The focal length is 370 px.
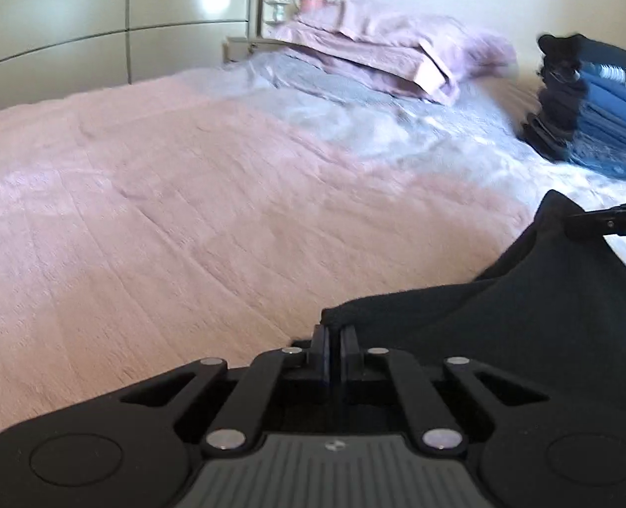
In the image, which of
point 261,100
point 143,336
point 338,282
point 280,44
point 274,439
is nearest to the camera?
point 274,439

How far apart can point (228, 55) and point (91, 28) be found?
787mm

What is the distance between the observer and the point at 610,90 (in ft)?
1.743

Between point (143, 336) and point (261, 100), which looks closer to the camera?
point (143, 336)

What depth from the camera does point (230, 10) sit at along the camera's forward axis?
1781 millimetres

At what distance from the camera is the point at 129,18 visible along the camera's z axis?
146.0 cm

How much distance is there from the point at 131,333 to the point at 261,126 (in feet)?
1.661

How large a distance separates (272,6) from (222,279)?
2.030m

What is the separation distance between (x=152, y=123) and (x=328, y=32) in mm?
684

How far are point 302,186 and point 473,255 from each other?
0.769ft

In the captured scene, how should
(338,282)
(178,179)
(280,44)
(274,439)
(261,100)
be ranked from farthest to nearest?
(280,44)
(261,100)
(178,179)
(338,282)
(274,439)

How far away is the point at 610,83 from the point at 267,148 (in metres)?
0.718

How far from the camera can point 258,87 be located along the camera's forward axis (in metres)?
0.919

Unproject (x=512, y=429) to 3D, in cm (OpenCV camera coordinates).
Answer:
(3.8, 3.5, 5.8)

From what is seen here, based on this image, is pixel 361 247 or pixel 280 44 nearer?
pixel 361 247

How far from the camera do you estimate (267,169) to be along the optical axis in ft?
1.683

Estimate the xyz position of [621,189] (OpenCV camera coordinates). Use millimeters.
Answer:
(597, -123, 526)

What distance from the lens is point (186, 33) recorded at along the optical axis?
170.6cm

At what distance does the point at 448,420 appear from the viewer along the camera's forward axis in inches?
2.59

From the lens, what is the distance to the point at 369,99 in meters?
0.862

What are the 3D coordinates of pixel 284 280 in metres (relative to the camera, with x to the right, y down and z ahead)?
(-0.024, 0.023, 0.319)

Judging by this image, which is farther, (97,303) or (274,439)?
(97,303)

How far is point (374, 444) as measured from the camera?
0.062 m
